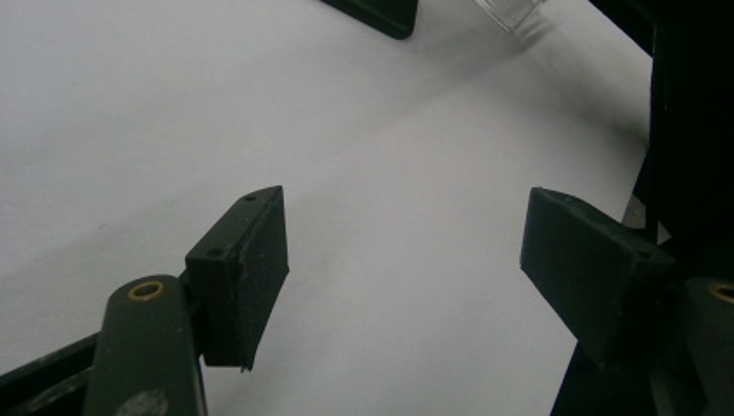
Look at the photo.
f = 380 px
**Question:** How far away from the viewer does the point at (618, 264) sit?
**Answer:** 7.3 centimeters

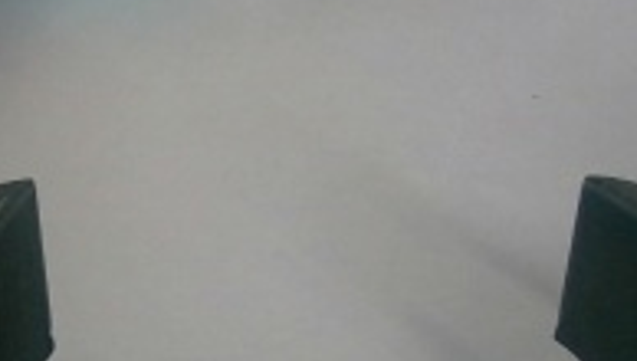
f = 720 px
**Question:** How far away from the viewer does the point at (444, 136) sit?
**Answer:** 18.7 centimeters

